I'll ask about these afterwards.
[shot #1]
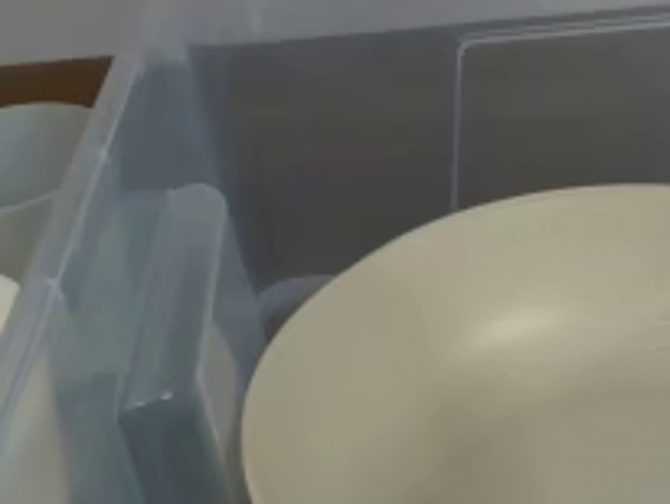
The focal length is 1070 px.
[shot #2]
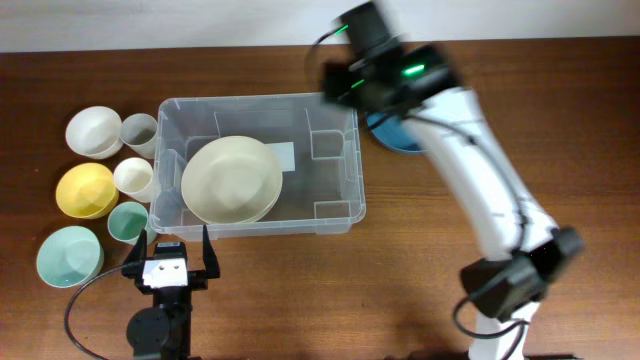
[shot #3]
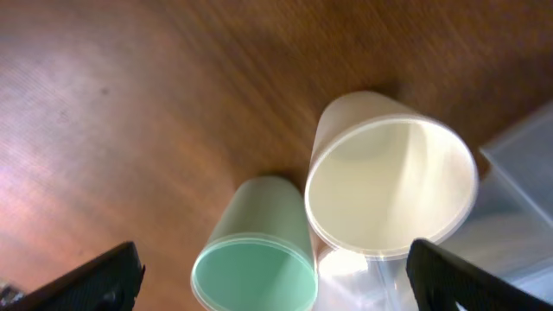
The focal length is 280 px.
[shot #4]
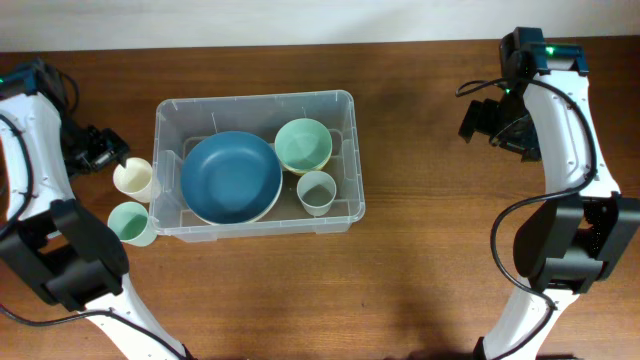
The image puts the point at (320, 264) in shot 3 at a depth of 26.6 cm.
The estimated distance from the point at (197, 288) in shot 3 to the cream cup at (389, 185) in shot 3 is 13.7 cm.
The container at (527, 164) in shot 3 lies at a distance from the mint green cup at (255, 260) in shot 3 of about 21.1 cm.
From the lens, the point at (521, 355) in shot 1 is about 33.8 cm away.
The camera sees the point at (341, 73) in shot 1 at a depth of 36.0 cm.
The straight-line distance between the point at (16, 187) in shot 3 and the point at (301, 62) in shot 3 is 28.9 cm.
